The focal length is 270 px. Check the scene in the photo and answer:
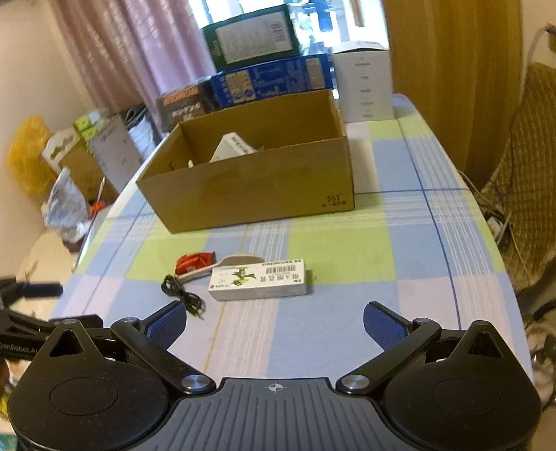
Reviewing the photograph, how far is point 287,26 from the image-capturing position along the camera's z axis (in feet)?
1.54

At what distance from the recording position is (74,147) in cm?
118.8

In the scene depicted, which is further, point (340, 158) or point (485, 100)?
point (485, 100)

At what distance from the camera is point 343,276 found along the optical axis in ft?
1.14

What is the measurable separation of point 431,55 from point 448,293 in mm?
725

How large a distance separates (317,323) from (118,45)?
1.96 metres

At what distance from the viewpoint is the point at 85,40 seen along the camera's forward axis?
4.017 ft

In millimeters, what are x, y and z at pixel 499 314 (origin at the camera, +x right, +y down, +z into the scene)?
(277, 106, 240)

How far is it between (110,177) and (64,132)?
1.933 feet

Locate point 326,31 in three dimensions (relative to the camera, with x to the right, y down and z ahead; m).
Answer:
(0.366, -1.455, 1.626)

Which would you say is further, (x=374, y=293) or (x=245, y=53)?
(x=245, y=53)

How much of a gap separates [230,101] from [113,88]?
1592 mm

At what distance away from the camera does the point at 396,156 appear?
500 millimetres

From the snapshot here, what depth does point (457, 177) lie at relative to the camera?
1.385 feet

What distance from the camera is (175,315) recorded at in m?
0.11

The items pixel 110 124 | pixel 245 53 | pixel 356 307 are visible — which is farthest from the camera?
pixel 110 124

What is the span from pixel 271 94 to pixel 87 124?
4.350ft

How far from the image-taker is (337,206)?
0.43 metres

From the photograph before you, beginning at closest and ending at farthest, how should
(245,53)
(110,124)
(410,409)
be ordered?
(410,409) < (245,53) < (110,124)

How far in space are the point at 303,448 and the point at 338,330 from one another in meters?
0.28

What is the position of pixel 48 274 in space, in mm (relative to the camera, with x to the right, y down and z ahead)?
(-1171, 237, 1000)

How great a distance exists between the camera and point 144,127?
1552mm
